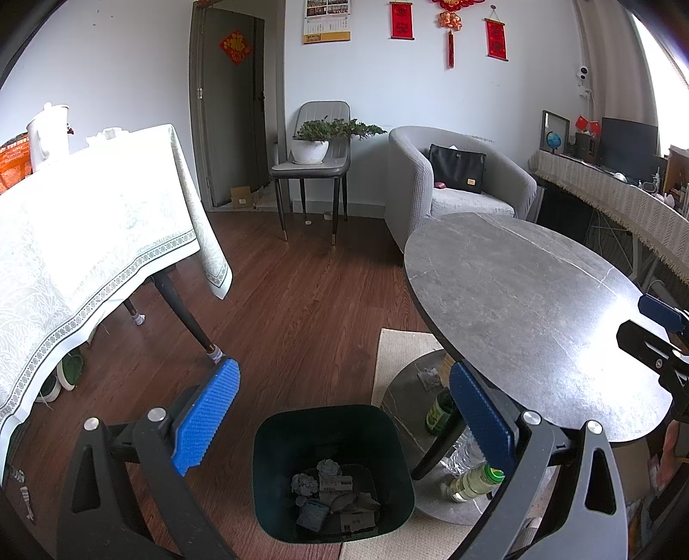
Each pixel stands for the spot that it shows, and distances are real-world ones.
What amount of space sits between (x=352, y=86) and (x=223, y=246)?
1301 mm

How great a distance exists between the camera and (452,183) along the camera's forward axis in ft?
4.097

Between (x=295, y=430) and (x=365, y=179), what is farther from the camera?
(x=365, y=179)

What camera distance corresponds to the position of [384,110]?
139.2 cm

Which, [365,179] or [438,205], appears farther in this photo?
[365,179]

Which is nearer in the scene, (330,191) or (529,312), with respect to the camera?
(529,312)

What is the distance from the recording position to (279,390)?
729 millimetres

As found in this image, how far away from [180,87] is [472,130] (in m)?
2.194

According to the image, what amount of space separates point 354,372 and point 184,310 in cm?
53.1

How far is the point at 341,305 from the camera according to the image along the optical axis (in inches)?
41.34

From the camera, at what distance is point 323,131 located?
1176 millimetres

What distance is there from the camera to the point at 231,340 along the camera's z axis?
0.886m

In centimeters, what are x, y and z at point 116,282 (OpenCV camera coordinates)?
(-39.8, -0.5, 33.9)

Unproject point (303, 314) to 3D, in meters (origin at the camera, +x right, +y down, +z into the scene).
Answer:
(-0.149, 0.111, 1.008)

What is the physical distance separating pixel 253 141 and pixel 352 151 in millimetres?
1290

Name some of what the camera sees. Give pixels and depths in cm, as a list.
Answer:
- dark green bin (280, 435): 40.6 cm
- bottles (473, 480): 30.2 cm

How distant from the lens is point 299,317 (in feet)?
3.257

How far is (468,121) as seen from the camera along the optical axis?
1.305 meters
